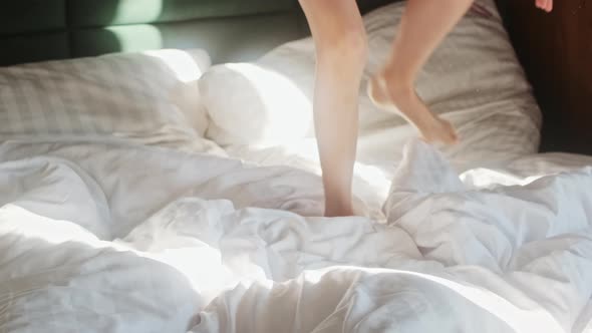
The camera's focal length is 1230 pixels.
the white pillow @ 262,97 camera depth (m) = 2.87
